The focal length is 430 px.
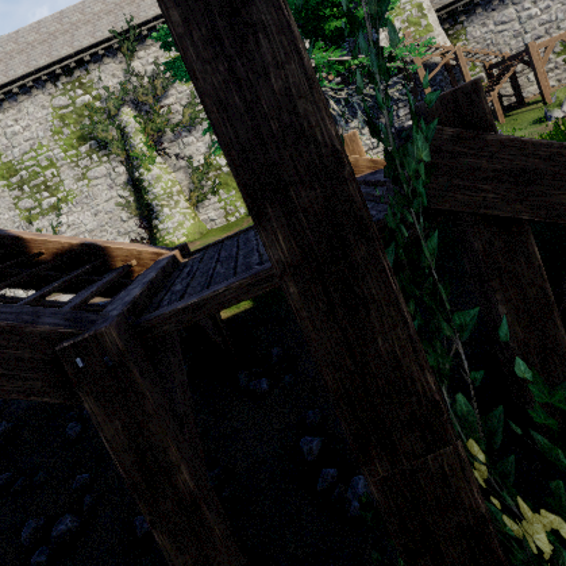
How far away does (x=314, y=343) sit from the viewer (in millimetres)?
1395

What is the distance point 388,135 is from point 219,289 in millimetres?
2006

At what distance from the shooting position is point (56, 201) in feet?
90.7

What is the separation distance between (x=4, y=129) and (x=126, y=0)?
11.3 metres

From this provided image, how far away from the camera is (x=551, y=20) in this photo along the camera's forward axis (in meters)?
25.8

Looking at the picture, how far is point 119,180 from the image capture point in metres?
27.7

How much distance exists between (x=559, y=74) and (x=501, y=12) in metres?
5.34

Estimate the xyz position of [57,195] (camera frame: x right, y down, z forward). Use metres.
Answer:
(-15.02, -5.89, 27.55)

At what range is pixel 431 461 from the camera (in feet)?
5.03

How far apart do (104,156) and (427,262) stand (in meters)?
29.8

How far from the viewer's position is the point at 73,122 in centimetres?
2652

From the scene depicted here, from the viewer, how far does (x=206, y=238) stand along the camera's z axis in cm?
2624

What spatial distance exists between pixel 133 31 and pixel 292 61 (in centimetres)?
2973

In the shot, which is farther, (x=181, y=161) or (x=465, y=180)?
(x=181, y=161)

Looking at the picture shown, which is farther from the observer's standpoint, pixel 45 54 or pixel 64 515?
pixel 45 54

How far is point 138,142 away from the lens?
26.6m

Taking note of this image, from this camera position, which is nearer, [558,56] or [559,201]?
[559,201]

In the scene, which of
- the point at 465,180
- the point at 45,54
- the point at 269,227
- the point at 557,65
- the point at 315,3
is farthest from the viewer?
the point at 557,65

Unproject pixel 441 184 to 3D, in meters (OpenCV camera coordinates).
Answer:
(0.99, -0.63, 2.73)

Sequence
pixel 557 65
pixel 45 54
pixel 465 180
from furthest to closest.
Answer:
pixel 557 65, pixel 45 54, pixel 465 180

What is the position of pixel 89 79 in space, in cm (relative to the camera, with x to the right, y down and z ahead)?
(-1243, -1313, 2597)

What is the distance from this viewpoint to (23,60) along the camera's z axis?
24907 millimetres

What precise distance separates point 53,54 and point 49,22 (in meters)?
1.92
